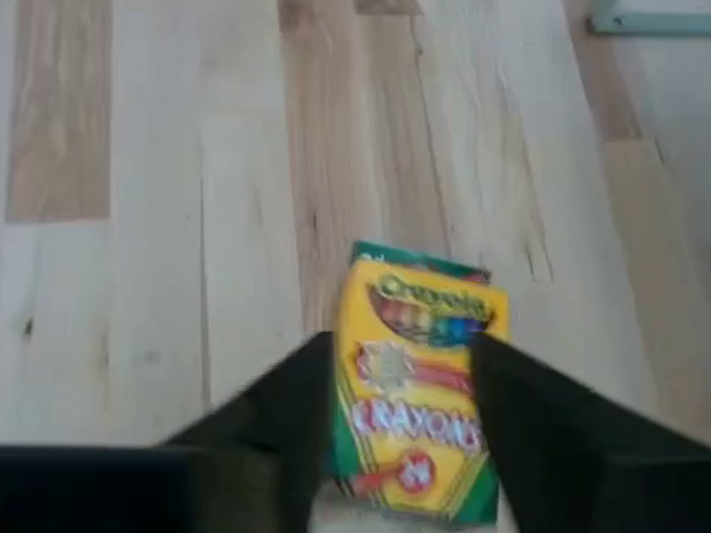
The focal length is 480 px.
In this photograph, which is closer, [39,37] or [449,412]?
[449,412]

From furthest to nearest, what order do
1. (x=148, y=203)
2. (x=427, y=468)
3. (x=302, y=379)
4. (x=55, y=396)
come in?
(x=148, y=203), (x=55, y=396), (x=427, y=468), (x=302, y=379)

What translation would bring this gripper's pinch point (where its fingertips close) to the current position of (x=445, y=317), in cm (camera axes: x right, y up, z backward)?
(2.6, -0.2, -8.9)

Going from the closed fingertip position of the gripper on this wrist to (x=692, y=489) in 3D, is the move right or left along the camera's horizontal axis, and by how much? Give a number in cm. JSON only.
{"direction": "right", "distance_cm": 2.0}

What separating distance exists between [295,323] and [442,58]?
173 mm

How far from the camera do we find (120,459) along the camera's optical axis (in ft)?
0.116

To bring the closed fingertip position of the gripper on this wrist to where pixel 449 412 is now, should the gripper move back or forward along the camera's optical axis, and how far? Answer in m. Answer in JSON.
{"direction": "forward", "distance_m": 0.075}

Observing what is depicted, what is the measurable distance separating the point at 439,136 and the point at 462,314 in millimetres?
111

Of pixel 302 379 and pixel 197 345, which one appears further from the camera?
pixel 197 345

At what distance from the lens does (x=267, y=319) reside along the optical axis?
8.99 inches

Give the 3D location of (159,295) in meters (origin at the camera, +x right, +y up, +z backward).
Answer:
(-0.092, -0.014, -0.225)

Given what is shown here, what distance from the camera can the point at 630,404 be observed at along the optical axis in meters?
0.240

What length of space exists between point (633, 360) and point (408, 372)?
0.452ft

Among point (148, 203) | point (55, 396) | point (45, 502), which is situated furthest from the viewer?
point (148, 203)

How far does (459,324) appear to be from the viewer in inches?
7.82

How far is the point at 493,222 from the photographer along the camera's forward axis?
0.838 feet

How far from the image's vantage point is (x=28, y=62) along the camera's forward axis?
9.62 inches

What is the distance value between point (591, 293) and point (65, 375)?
0.847 ft

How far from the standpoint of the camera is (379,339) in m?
0.188

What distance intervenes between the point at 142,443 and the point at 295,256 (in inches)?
4.23

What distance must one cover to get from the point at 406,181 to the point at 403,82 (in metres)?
0.060

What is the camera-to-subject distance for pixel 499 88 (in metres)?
0.277

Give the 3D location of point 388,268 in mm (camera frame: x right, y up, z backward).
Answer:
(14, -1, -201)

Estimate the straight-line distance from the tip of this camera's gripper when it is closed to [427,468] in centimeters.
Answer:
8.9

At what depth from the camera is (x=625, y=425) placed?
0.207 ft

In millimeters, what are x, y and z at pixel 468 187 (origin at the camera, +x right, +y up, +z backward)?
(61, 43, -259)

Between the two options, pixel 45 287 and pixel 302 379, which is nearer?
pixel 302 379
